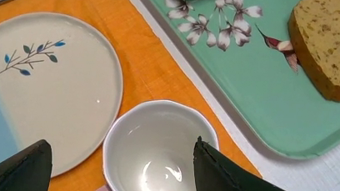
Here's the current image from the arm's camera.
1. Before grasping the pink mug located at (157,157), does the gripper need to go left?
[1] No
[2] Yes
1
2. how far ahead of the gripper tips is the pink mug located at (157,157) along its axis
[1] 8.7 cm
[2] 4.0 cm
1
